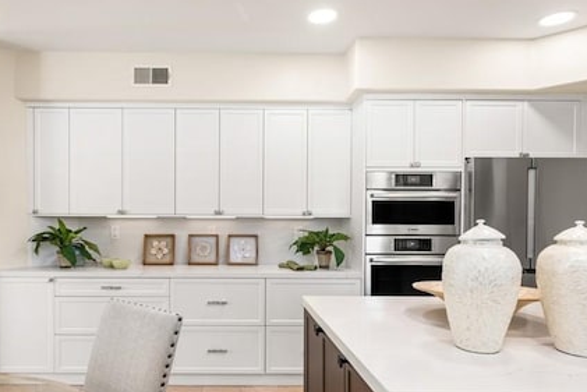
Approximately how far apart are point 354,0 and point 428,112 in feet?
4.03

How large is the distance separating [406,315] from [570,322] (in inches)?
26.6

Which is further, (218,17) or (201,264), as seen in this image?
(201,264)

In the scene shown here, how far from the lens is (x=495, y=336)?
1547 mm

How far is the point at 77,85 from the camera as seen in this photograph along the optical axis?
3821 mm

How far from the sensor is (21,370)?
338 centimetres

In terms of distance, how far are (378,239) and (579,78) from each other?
189 cm

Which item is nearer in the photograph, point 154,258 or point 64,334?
point 64,334

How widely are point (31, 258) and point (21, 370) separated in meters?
0.97

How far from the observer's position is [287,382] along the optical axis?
3.76 m

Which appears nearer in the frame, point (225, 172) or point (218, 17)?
point (218, 17)

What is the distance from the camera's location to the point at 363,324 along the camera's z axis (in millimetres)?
1914

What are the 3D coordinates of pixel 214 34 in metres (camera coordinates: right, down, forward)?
(-0.63, -1.26, 3.57)

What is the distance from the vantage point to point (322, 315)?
2053 millimetres

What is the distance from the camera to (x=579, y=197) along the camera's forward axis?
3897 millimetres

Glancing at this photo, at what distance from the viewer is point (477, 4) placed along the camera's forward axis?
332cm

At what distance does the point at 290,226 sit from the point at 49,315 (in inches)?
90.3

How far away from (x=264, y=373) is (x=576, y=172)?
2948 millimetres

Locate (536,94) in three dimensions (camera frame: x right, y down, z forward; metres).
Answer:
(1.94, -0.82, 4.06)

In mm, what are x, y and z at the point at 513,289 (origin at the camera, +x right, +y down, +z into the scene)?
(682, 298, 1518)

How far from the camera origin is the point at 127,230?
4207 mm
